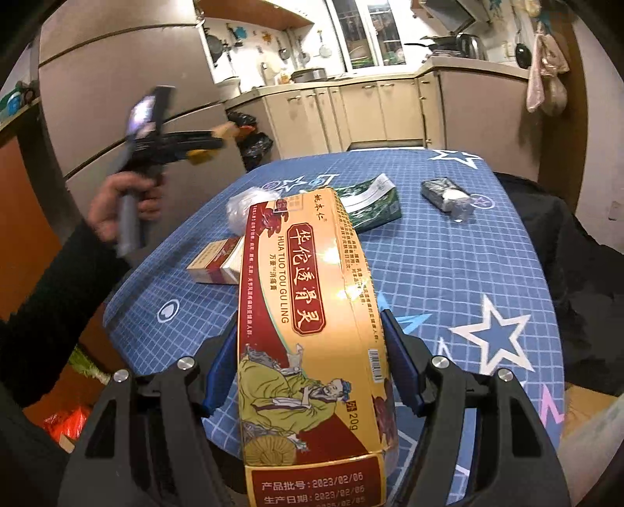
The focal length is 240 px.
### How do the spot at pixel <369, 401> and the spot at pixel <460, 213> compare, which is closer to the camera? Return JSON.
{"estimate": "spot at pixel <369, 401>"}

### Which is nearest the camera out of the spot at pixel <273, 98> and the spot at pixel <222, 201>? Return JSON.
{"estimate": "spot at pixel <222, 201>"}

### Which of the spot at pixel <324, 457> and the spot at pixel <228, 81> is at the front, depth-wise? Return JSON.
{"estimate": "spot at pixel <324, 457>"}

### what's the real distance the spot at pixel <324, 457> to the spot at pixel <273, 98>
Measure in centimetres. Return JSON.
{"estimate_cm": 135.9}

